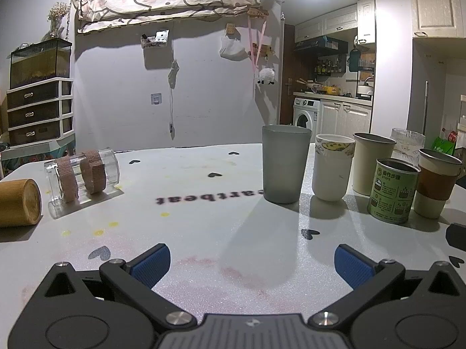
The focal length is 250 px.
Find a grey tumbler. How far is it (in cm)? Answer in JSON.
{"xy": [285, 144], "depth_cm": 34.4}
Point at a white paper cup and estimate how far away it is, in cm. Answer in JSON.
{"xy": [372, 147], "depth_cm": 38.2}
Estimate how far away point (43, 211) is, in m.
0.306
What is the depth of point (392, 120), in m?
1.734
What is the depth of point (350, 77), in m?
2.719
